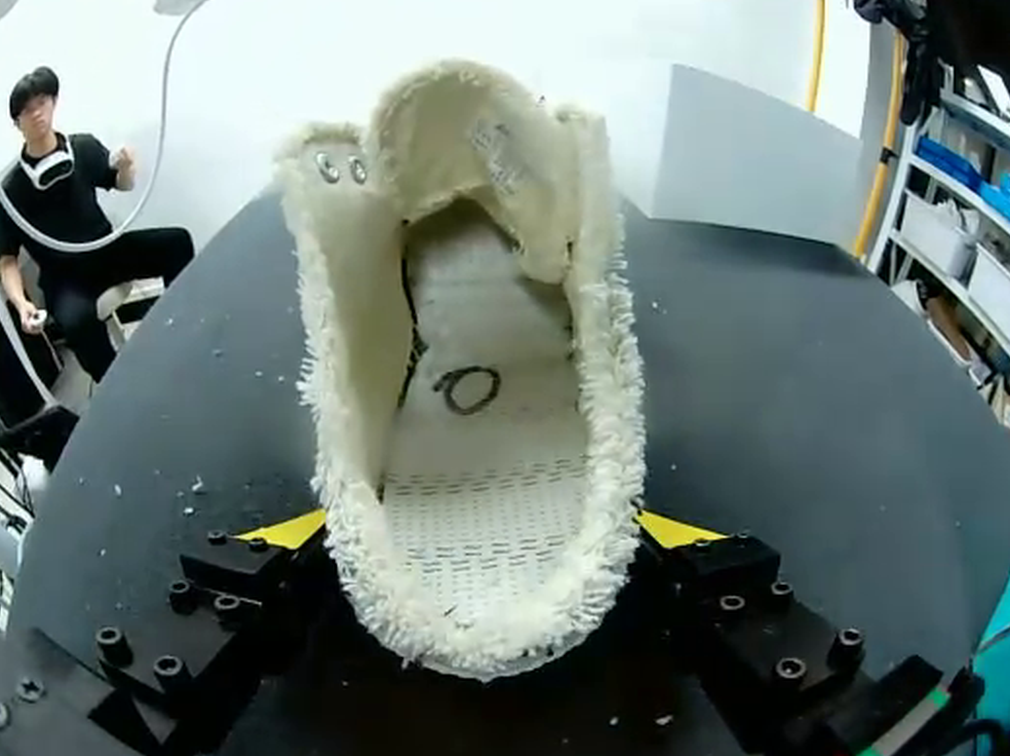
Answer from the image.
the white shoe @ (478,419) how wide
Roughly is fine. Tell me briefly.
The white shoe @ (478,419) measures 8 centimetres across.
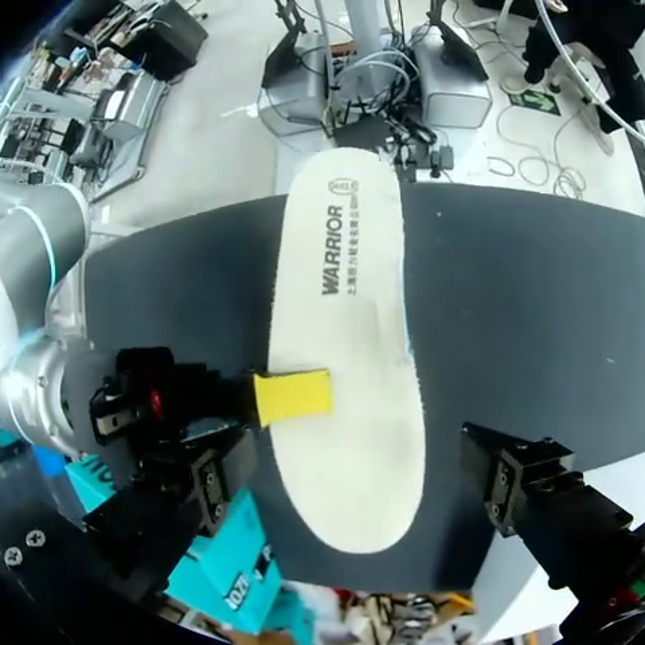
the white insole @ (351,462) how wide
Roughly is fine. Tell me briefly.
The white insole @ (351,462) measures 7 centimetres across.
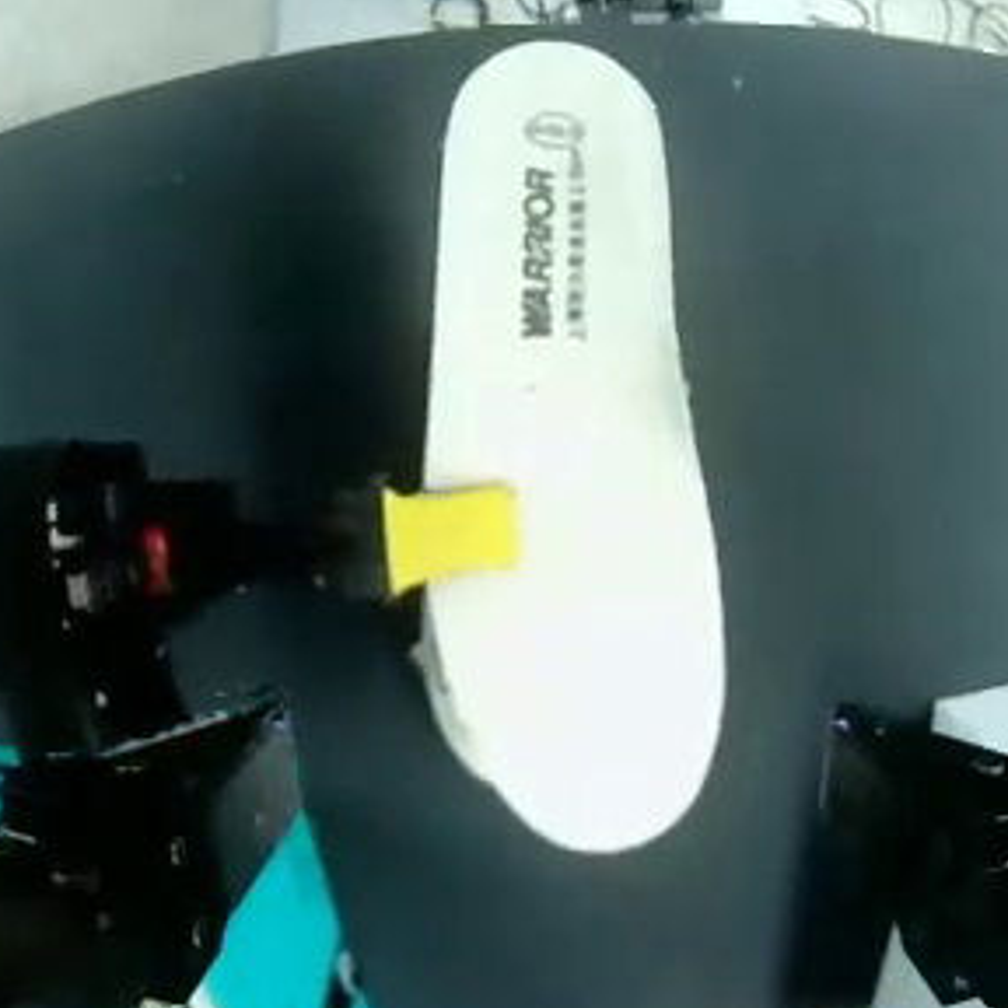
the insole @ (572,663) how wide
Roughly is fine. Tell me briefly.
The insole @ (572,663) measures 7 centimetres across.
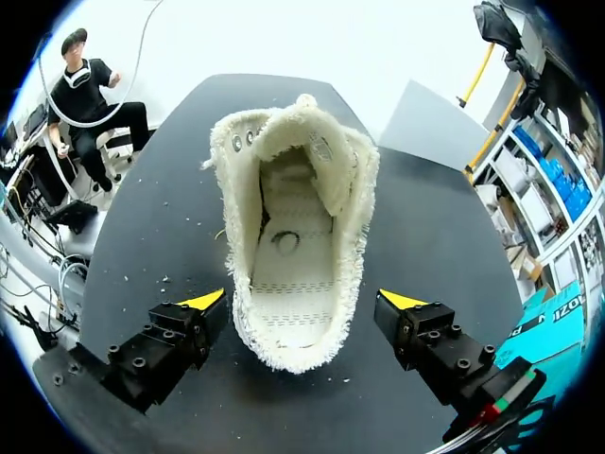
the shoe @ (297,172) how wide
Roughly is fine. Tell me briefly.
The shoe @ (297,172) measures 8 centimetres across.
